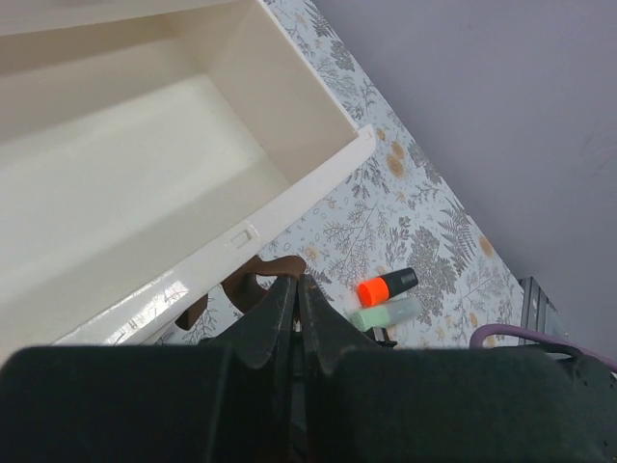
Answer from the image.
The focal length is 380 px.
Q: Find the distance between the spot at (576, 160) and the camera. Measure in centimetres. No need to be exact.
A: Approximately 58 cm.
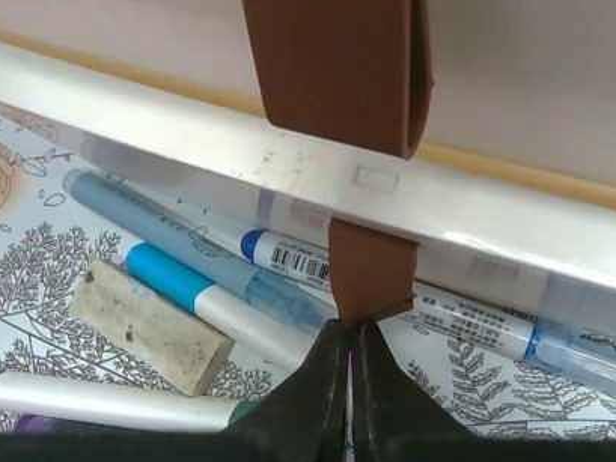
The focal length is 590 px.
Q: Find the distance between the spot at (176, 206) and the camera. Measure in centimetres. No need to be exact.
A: Approximately 21 cm.
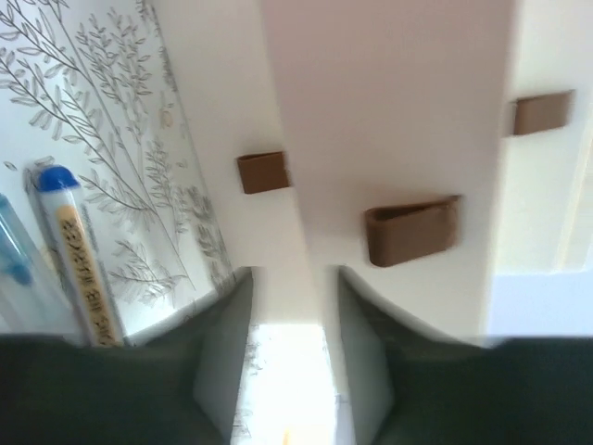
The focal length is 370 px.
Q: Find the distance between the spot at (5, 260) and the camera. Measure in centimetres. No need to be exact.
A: Approximately 10 cm.
